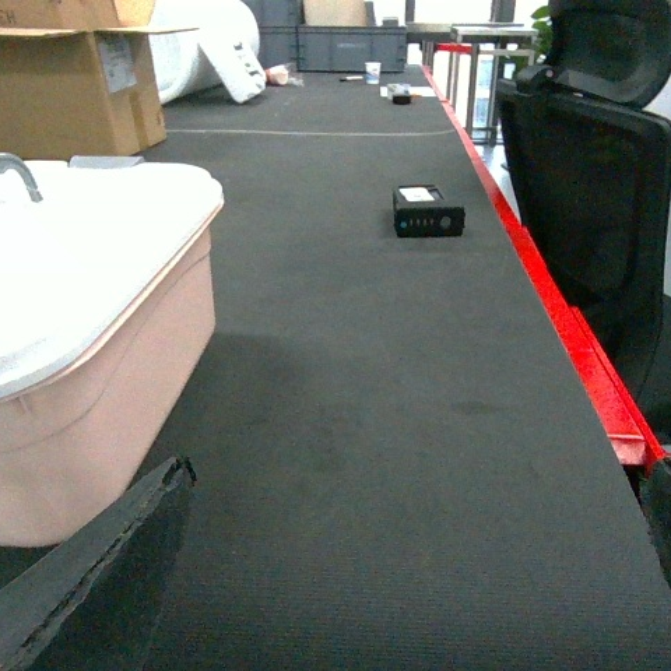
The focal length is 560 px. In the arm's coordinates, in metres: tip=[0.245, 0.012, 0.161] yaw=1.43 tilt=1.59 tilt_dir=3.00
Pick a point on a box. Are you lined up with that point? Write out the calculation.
Box: pixel (62, 421)
Going straight down, the gripper lands: below the picture
Error right in the picture: about -0.166 m
Error up in the picture: about 0.151 m
Picture right, in the arm's axes = (cos(yaw), sin(yaw)) = (cos(1.43), sin(1.43)) = (0.140, 0.990)
Picture up, in the arm's axes = (-sin(yaw), cos(yaw)) = (-0.990, 0.140)
Move = error right * picture right + error up * picture up = -0.166 * (0.140, 0.990) + 0.151 * (-0.990, 0.140) = (-0.173, -0.143) m
New position = tip + move = (0.245, 0.012) + (-0.173, -0.143) = (0.072, -0.131) m
Distance to move = sqrt((-0.173)^2 + (-0.143)^2) = 0.224 m
Lined up (within 0.02 m)? 0.224 >= 0.02, so no
